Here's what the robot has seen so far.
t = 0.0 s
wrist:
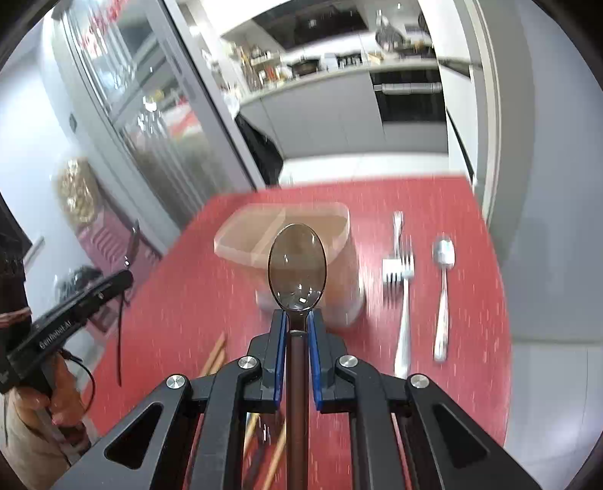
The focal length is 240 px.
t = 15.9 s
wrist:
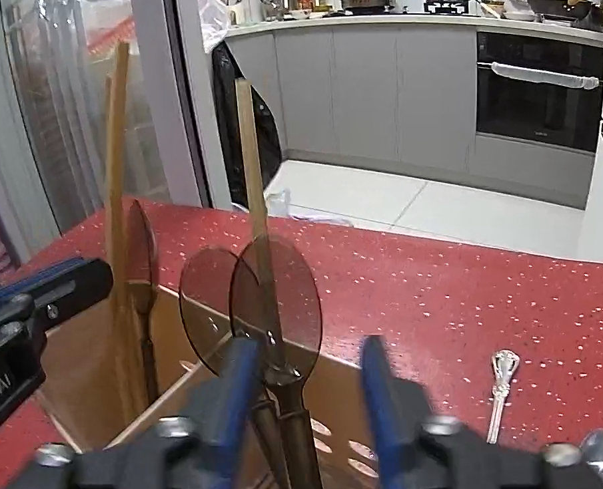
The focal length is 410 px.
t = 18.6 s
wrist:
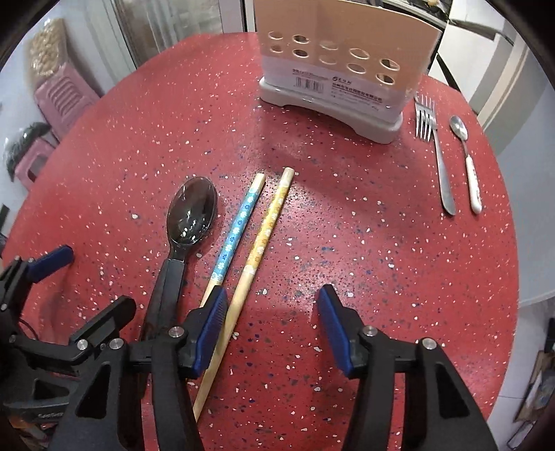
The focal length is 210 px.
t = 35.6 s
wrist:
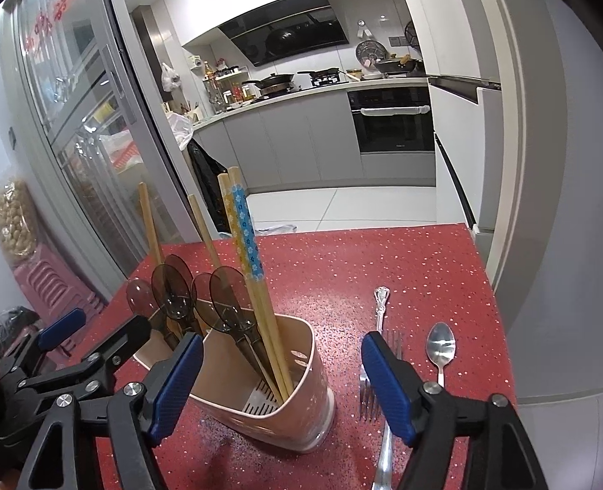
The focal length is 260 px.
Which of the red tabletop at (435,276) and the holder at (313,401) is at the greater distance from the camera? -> The farther one is the red tabletop.
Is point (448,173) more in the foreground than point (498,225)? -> no
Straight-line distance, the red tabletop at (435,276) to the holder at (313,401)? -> Roughly 26.6cm.
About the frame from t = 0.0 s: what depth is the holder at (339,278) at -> Maybe 22.2cm.
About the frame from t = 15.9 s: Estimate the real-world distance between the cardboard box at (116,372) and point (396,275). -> Around 28.1cm, point to point.
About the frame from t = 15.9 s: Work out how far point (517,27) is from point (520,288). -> approx 147.2cm
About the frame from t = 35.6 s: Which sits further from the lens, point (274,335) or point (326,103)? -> Looks like point (326,103).
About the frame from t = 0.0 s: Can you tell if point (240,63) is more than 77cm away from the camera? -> yes
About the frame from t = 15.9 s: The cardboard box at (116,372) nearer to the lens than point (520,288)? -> yes
